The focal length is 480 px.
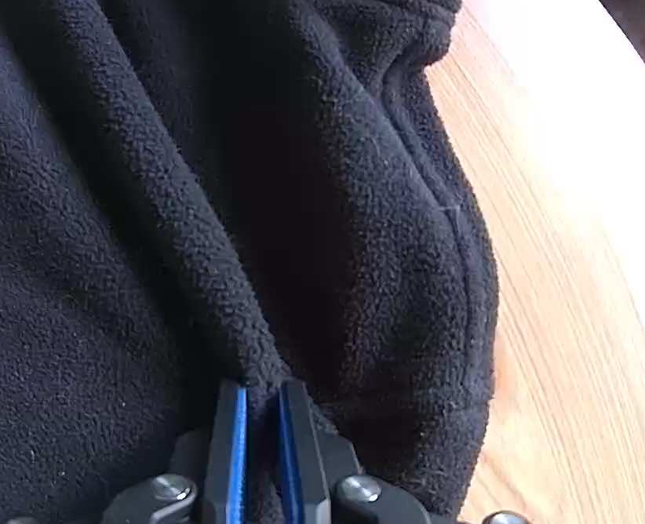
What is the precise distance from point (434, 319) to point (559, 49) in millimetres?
186

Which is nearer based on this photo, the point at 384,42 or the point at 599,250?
the point at 384,42

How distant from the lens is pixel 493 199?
0.651 ft

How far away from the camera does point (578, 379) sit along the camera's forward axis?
0.635 ft

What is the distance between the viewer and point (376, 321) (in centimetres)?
13.4

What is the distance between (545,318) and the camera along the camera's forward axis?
0.195 metres

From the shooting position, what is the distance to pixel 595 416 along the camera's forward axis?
192 millimetres

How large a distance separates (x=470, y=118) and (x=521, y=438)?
0.456ft

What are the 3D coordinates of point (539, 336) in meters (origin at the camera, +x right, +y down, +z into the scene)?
(0.094, 0.031, 0.193)

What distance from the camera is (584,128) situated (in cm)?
21.5

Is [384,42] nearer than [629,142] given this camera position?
Yes

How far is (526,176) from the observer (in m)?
0.204

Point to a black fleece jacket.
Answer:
(89,143)

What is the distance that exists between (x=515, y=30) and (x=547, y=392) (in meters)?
0.177

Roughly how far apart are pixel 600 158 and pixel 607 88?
48 millimetres

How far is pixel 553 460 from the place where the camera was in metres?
0.185

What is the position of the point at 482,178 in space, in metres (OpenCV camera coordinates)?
(0.070, -0.036, 0.199)
